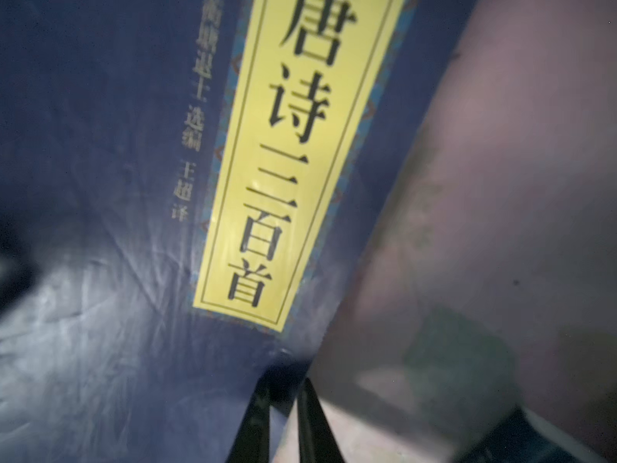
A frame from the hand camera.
What move in the plane normal to the approach direction makes the tool tip face the yellow label @ (x=316, y=44) head-on?
(A) 0.008 m right; 0.097 m down
(B) 0.008 m right; 0.097 m up
B
